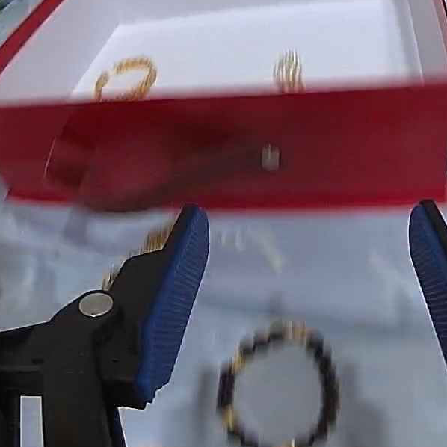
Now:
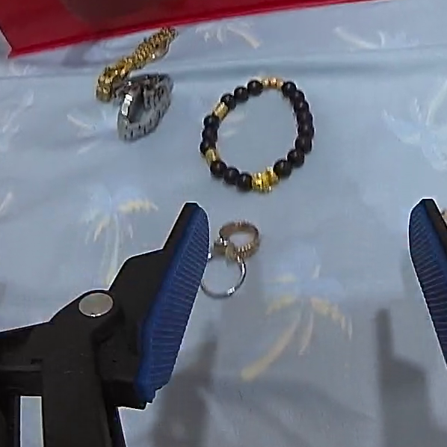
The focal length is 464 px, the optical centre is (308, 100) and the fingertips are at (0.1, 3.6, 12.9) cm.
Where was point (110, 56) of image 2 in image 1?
[114, 240]
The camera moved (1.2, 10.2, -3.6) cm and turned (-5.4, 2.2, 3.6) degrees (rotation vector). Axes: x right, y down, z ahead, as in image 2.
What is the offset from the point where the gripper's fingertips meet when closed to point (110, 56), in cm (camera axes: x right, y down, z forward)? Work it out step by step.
In image 1: (114, 240)
Lens distortion: too large to triangulate
Depth by eye: about 30.4 cm
Right of the camera: about -14.0 cm
Down from the camera: about -3.1 cm
Offset = (right, down, depth) - fingertips = (-14.0, -3.1, 30.4) - (0.1, 3.6, 12.9) = (-14.1, -6.7, 17.5) cm
Between the fingers? no
